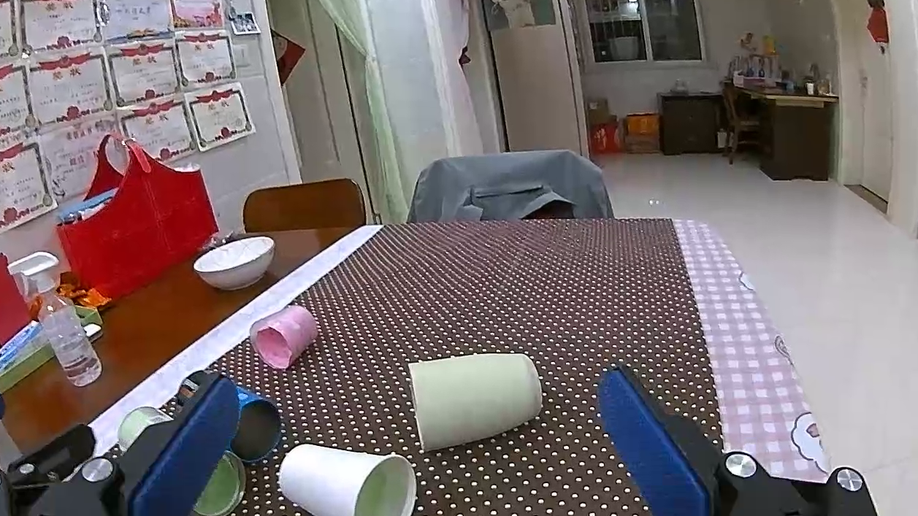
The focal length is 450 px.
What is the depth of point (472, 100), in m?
2.91
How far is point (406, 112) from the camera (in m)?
2.47
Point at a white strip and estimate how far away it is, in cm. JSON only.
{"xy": [159, 387], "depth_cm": 51.2}
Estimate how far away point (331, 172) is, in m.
2.59
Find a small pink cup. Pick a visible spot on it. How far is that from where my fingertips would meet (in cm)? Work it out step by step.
Where the fingertips would meet: pixel (422, 373), depth ≈ 12.9 cm
Small pink cup: pixel (280, 338), depth ≈ 53.3 cm
Forward = object depth - fingertip depth = 53.3 - 12.9 = 40.4 cm
Right of the fingertips ≈ -17.1 cm
Down from the fingertips ≈ 7.3 cm
Distance = √(forward² + right² + down²) = √(40.4² + (-17.1)² + 7.3²) = 44.5 cm
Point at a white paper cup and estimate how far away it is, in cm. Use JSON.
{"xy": [378, 490], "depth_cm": 30.7}
